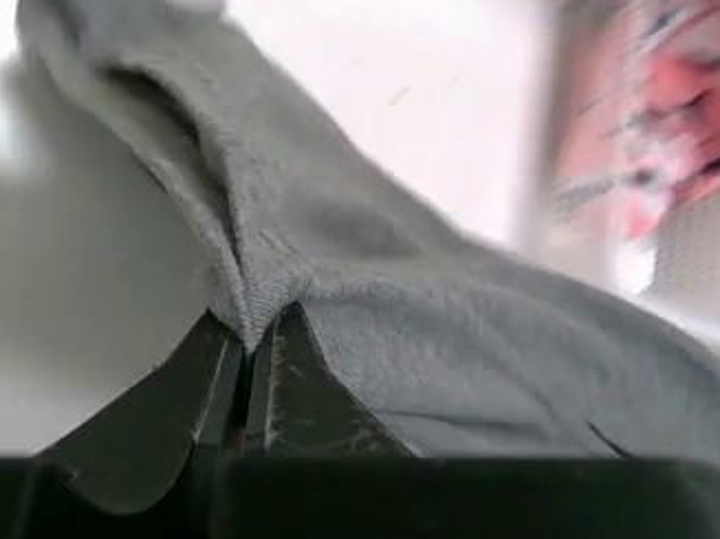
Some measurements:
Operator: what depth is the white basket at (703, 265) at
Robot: approximately 92.1 centimetres
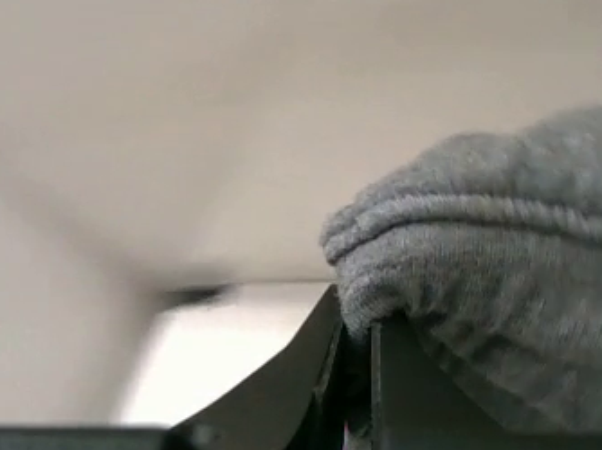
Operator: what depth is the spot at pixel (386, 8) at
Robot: approximately 46.9 centimetres
